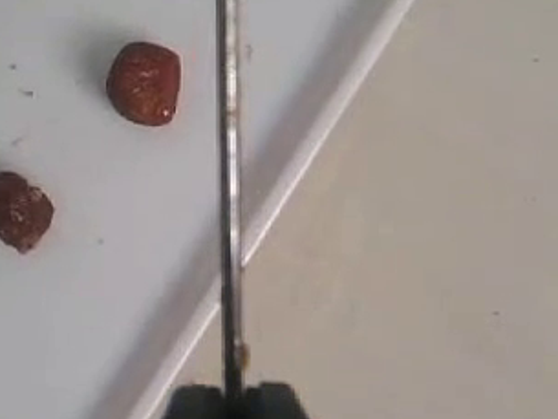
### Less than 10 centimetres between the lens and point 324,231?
No

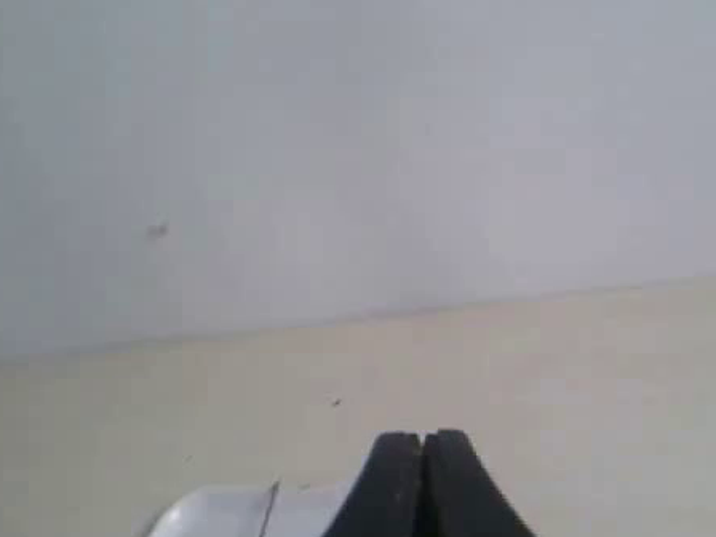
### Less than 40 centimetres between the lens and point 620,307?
No

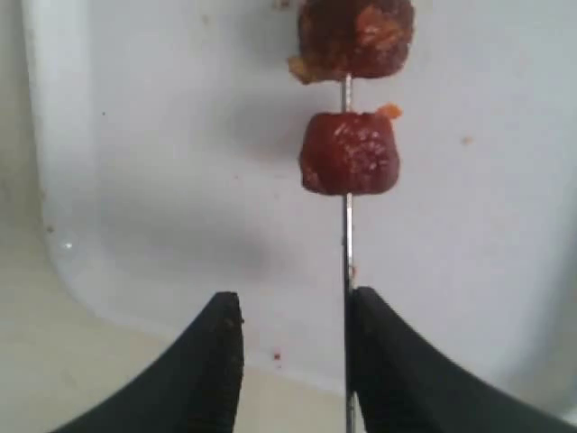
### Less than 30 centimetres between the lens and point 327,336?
Yes

